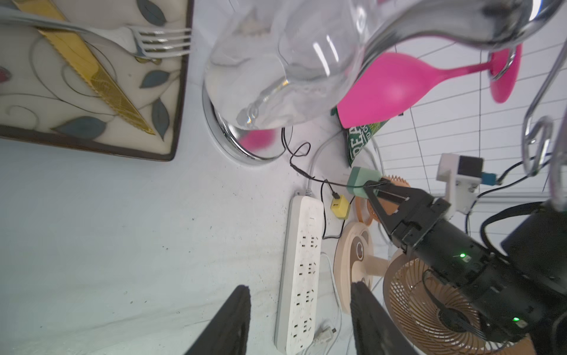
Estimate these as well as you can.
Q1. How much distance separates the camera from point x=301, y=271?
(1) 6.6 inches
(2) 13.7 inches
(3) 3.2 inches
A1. 2

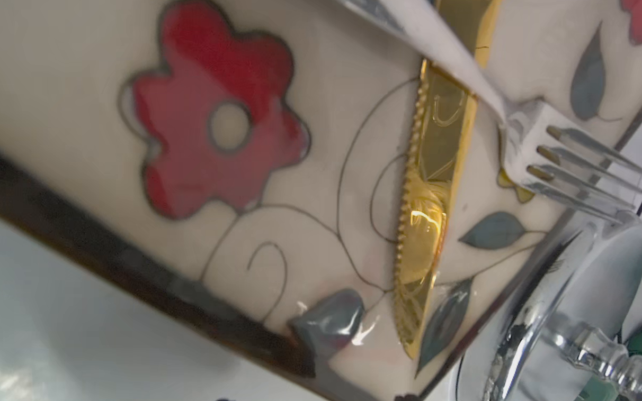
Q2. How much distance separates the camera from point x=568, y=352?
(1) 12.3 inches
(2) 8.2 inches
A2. 2

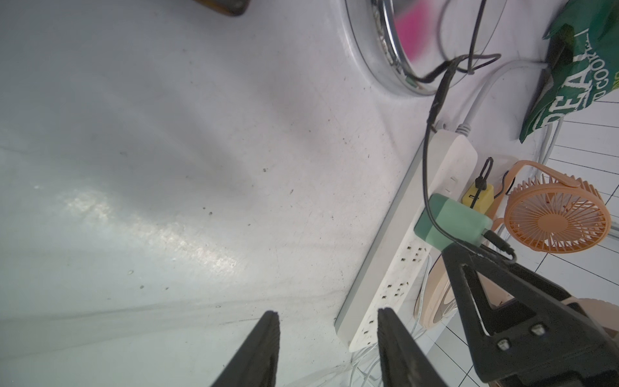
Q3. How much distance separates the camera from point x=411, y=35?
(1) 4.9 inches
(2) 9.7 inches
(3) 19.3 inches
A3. 1

